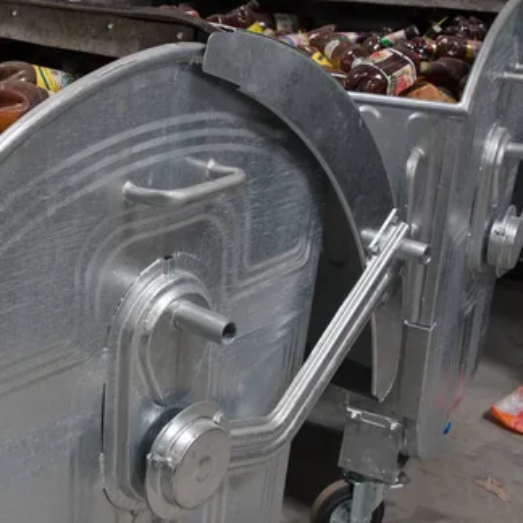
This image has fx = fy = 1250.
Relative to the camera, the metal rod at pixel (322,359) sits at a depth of 2.29 m.
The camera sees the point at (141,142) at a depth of 2.00 m.
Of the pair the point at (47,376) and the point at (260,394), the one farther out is the point at (260,394).
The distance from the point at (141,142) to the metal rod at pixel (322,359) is 0.59 m.
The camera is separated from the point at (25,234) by 1.90 m.
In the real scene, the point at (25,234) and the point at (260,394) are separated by 0.72 m, point to point.
